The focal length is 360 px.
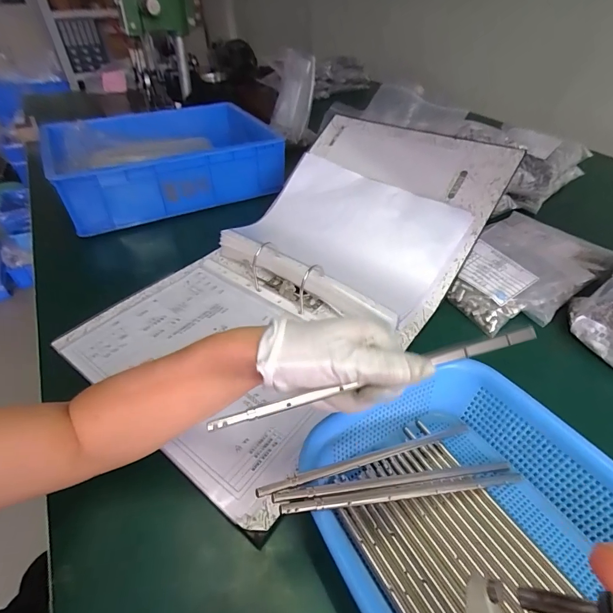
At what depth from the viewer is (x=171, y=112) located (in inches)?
29.01

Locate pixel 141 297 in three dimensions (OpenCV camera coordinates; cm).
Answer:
(-22.4, -1.2, 49.0)

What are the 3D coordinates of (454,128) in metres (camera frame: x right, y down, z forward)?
(0.238, -0.287, 0.580)

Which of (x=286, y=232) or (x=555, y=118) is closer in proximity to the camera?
(x=286, y=232)

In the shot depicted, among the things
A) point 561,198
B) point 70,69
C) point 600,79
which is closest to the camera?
point 561,198

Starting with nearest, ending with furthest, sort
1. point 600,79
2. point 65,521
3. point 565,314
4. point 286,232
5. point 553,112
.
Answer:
point 65,521 → point 565,314 → point 286,232 → point 600,79 → point 553,112

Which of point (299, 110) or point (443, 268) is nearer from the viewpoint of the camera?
point (443, 268)

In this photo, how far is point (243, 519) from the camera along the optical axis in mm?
294

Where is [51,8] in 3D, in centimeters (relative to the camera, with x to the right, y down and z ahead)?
(-134.4, -156.9, 189.5)

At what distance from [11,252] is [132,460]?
4.699ft

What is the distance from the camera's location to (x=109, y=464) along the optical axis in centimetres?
29.5

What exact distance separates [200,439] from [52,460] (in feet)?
0.39

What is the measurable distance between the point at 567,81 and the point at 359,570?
6.878 ft

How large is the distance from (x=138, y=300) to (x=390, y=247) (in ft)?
1.16

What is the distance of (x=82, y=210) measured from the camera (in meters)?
0.56

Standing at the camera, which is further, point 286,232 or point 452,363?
point 286,232

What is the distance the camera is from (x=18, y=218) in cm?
138.3

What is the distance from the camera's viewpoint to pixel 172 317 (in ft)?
1.53

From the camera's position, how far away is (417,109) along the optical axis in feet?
2.03

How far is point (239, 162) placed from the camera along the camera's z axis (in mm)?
650

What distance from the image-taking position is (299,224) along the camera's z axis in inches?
22.96

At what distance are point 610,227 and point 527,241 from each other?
40.8 cm

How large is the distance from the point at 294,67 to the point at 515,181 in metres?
0.55
